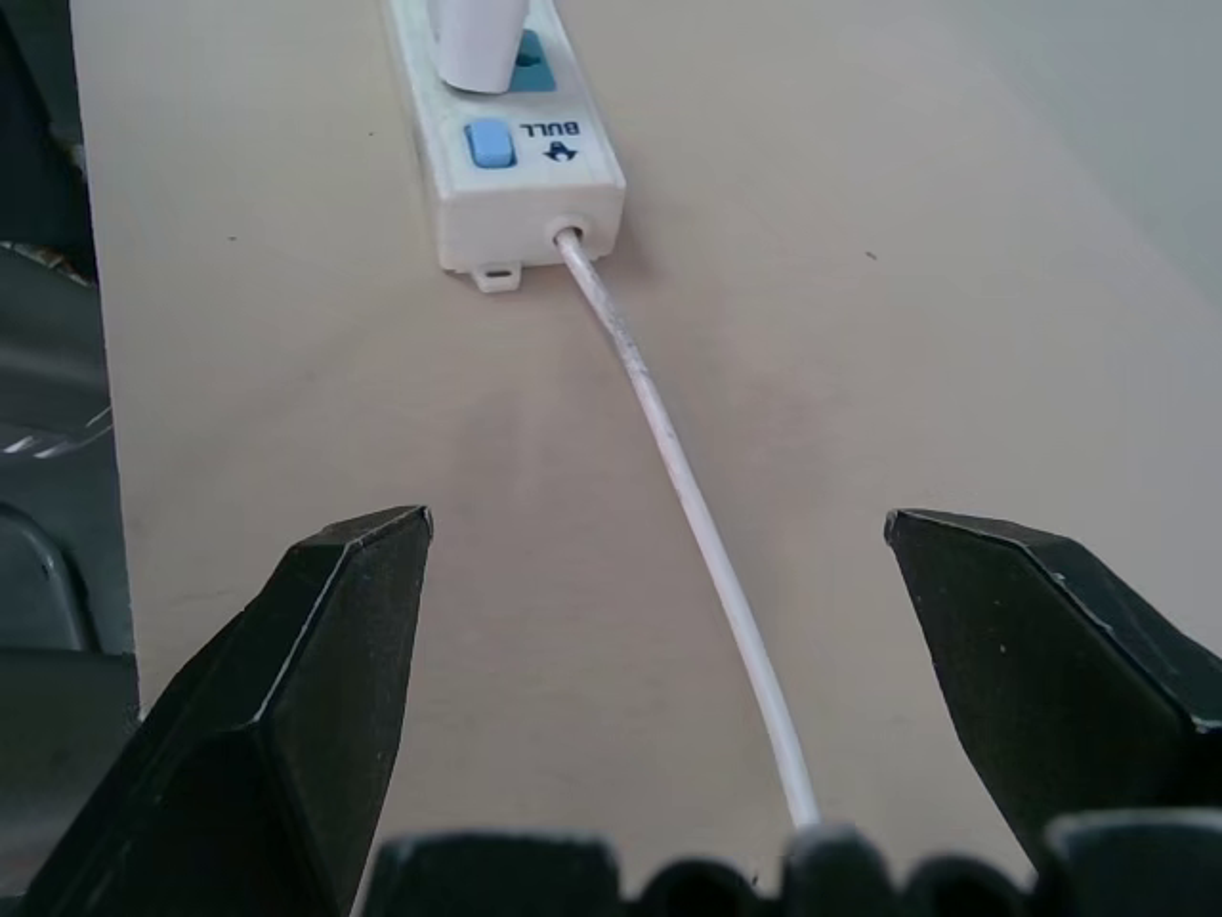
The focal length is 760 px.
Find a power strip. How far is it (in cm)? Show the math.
Pixel: (520, 163)
Edge pixels: (419, 152), (596, 113)
Size in pixels = √((596 - 419)² + (152 - 113)²) = 181 px
True size ≈ 6.0 cm
Depth = focal length · true size / size in pixels = 760 · 6.0 / 181 = 25.2 cm
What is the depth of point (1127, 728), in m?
0.062
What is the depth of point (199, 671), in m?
0.063
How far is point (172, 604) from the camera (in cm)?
18.7
